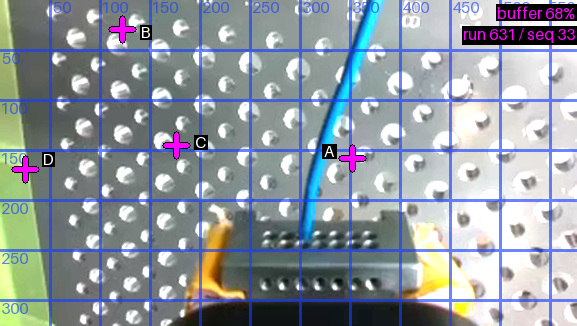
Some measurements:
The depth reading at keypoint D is 27.2 centimeters.
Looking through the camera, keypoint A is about 21.5 centimeters away.
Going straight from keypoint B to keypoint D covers 9.5 centimeters.
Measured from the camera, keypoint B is 22.8 centimeters away.
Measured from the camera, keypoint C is 24.0 centimeters away.
